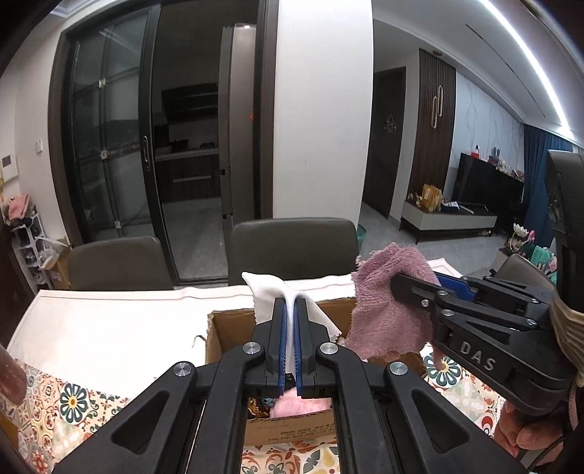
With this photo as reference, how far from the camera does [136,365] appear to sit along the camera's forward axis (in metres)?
0.307

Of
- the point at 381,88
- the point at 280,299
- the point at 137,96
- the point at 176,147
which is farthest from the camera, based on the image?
the point at 176,147

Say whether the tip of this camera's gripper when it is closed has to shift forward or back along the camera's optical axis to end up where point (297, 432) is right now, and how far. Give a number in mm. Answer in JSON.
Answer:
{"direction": "forward", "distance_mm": 57}

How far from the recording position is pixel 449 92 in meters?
1.678

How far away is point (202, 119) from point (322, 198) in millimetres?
2547

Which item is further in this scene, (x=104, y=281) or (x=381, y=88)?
(x=381, y=88)

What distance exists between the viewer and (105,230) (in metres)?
1.229

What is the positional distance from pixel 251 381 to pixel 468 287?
145 mm

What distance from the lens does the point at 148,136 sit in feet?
3.283

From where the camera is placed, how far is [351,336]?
0.156 m

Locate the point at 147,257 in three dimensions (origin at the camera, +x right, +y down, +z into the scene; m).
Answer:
(-0.372, 0.025, 0.506)

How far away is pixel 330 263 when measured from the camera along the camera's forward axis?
0.632m

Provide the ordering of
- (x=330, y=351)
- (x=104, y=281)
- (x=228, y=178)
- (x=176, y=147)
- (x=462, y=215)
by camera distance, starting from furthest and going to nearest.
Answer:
1. (x=176, y=147)
2. (x=462, y=215)
3. (x=228, y=178)
4. (x=104, y=281)
5. (x=330, y=351)

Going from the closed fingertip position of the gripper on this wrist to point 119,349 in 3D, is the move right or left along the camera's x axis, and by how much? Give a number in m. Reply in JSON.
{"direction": "left", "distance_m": 0.348}

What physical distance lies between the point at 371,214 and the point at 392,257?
9.857 ft

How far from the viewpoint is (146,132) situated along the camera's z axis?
984 millimetres

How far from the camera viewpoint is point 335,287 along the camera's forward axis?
54.0cm

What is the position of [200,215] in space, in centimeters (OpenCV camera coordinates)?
(-113.9, -42.4, 271.7)

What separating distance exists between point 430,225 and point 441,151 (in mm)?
963

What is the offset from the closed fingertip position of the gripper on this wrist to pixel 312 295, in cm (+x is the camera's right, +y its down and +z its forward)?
(5.5, 7.5, 38.2)

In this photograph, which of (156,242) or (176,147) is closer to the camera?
(156,242)

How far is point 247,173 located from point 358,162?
27.80 inches

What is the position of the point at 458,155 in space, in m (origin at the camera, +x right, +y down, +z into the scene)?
(2.239, -1.230, 2.146)

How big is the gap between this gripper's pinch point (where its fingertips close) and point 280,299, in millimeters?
13

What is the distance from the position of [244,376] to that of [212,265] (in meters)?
1.864

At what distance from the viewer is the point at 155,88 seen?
7.047 feet

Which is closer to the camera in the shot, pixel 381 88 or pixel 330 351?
pixel 330 351
